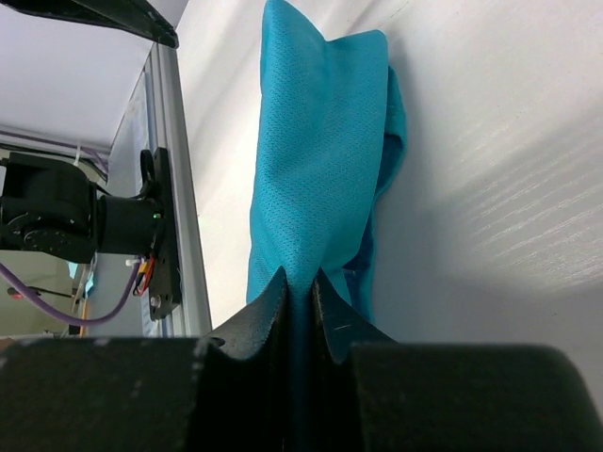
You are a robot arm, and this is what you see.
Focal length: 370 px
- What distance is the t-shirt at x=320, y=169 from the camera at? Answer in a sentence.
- That's 14.2 cm.
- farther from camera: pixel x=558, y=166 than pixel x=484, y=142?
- no
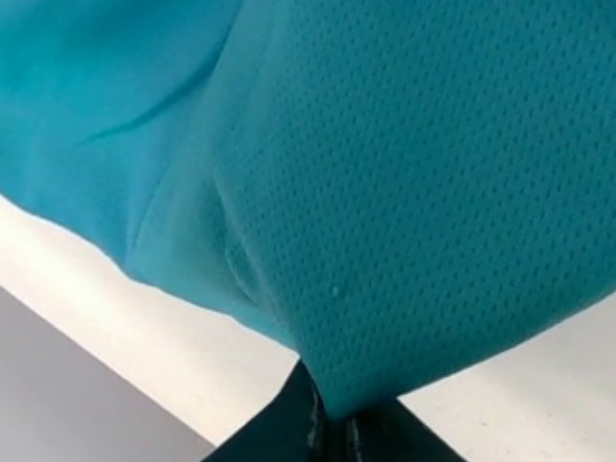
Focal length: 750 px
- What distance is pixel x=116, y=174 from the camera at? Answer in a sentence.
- That's 20.1 cm.
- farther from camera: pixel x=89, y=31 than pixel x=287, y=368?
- no
